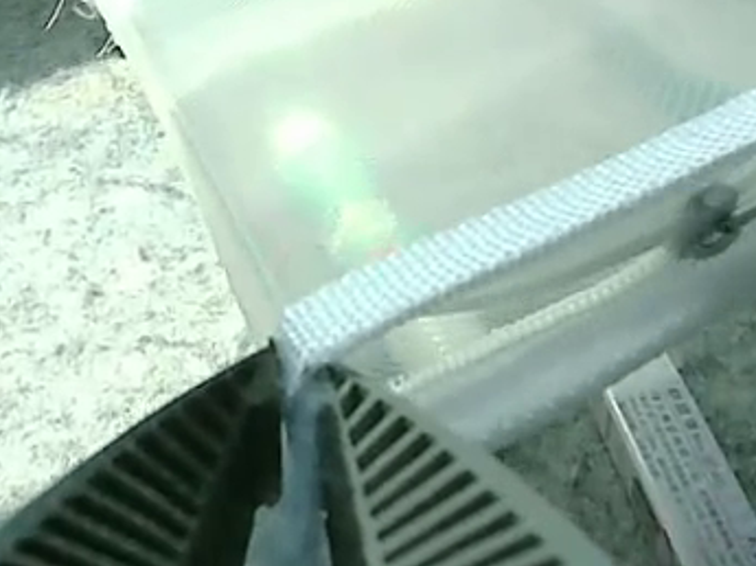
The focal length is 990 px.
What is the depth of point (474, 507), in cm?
9.9
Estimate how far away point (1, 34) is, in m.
0.325
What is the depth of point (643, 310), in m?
0.160
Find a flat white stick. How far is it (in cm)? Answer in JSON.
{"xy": [697, 510], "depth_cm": 18.9}
